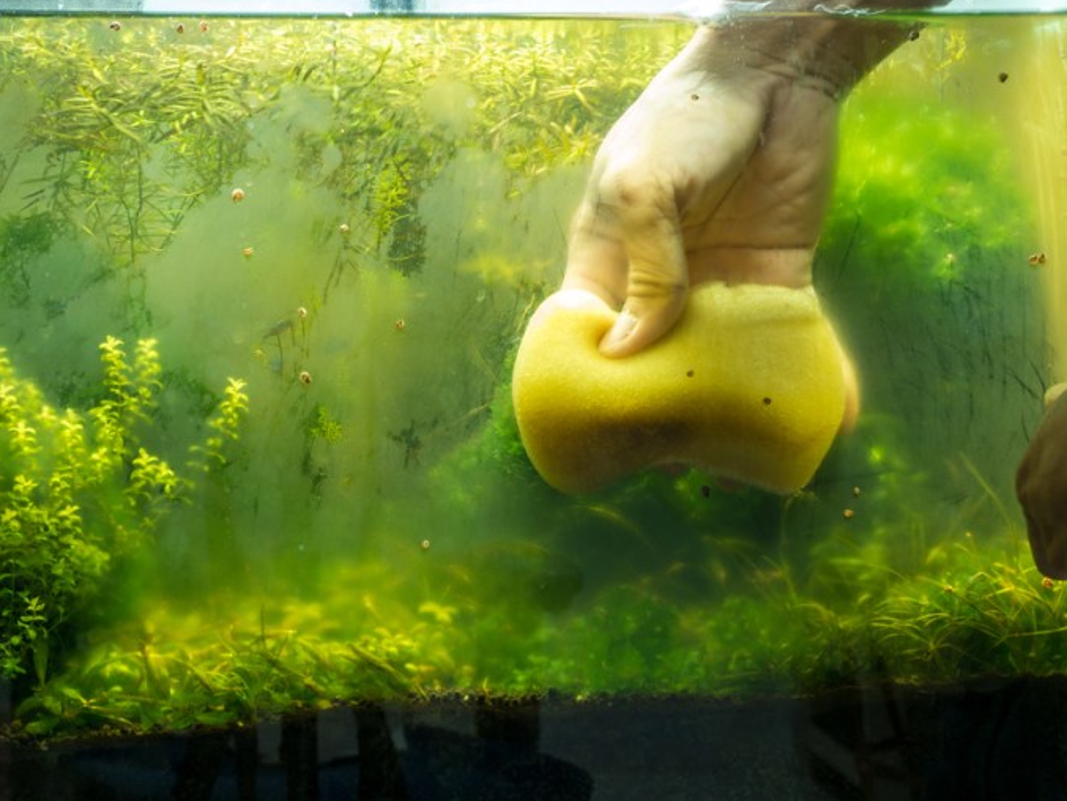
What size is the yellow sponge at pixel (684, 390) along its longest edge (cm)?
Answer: Best guess, 14.0 centimetres.
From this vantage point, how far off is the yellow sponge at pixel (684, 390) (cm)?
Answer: Depth: 69.5 centimetres.
